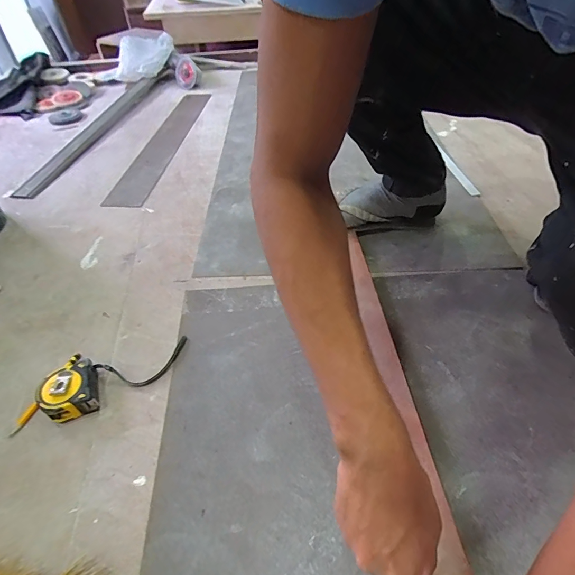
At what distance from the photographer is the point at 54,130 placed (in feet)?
3.446

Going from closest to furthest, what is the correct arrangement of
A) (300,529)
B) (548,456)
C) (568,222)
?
(568,222), (300,529), (548,456)

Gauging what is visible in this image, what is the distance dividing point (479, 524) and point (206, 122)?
112.4 cm

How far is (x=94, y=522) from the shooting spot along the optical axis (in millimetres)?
389

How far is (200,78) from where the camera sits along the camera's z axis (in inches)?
51.10

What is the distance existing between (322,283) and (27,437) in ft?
1.378

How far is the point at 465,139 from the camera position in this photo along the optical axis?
96.6 centimetres

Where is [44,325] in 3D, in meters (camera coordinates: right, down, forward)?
(-0.375, 0.059, 0.571)

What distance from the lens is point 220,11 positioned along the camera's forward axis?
59.17 inches

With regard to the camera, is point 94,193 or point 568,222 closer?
point 568,222

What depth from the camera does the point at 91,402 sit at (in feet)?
1.508

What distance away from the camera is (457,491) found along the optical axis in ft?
1.322

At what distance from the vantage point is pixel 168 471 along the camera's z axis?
424 millimetres

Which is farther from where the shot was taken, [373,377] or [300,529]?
[300,529]

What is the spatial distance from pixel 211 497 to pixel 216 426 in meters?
0.080

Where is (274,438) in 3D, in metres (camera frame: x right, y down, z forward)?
(-0.016, 0.184, 0.449)

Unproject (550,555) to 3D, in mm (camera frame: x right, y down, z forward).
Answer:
(172, 175, 241)

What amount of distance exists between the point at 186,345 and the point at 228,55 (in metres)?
1.314

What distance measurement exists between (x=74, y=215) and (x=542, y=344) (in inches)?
34.85

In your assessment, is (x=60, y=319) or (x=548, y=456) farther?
(x=60, y=319)

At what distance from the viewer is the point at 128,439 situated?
453 mm

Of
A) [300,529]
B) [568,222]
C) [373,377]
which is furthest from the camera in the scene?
[300,529]

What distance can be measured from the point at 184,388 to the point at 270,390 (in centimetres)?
11.6
